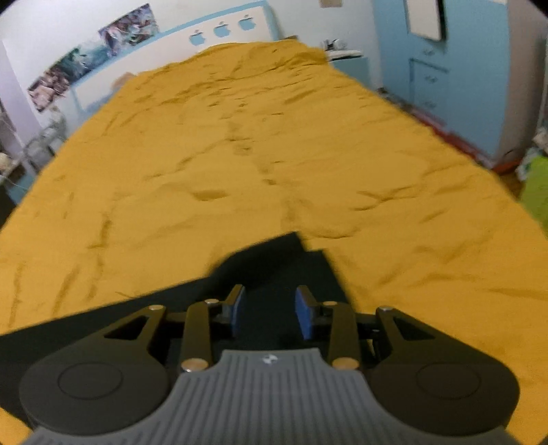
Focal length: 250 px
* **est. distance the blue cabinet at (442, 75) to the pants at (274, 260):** 152.3 cm.
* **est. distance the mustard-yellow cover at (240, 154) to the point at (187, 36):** 148.9 cm.
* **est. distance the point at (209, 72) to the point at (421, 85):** 130.8 cm.
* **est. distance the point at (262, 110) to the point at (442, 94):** 124.1 cm.
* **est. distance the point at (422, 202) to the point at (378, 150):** 13.7 cm.
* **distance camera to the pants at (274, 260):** 25.7 cm.
